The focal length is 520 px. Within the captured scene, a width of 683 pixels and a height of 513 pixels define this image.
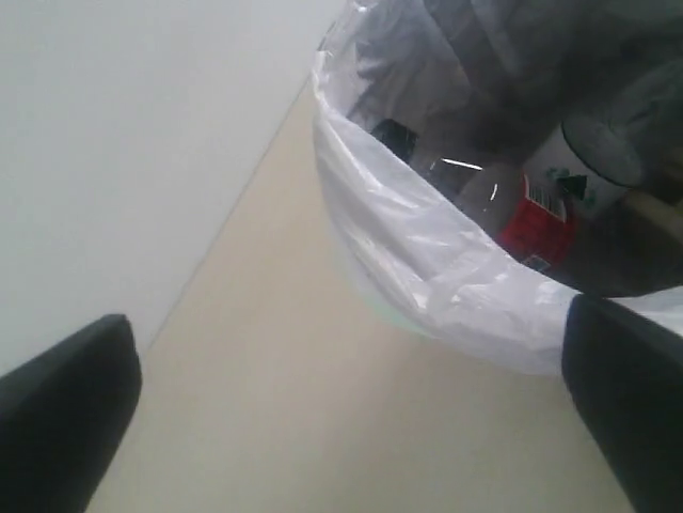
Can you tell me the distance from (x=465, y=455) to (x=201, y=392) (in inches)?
11.01

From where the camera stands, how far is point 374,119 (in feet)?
1.02

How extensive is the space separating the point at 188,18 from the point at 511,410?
17.52 inches

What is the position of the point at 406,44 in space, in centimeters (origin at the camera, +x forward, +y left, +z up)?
(30.9, -3.9, 11.0)

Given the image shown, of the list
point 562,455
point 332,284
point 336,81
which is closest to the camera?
point 336,81

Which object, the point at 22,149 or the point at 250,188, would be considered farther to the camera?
the point at 250,188

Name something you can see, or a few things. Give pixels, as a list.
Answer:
- white-and-green labelled bottle (582, 172)

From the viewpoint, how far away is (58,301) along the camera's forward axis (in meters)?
0.51

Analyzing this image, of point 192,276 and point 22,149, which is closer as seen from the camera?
point 22,149

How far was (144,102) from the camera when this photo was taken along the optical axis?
1.636ft

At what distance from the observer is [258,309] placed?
1.831 ft

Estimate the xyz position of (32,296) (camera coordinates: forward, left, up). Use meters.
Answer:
(0.490, 0.283, -0.059)

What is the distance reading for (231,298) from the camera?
1.907 feet

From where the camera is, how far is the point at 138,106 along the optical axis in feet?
1.63

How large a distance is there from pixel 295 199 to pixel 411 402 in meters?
0.26

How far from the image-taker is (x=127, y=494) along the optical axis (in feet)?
1.79

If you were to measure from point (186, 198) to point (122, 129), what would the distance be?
108 millimetres

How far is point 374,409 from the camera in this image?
1.512ft
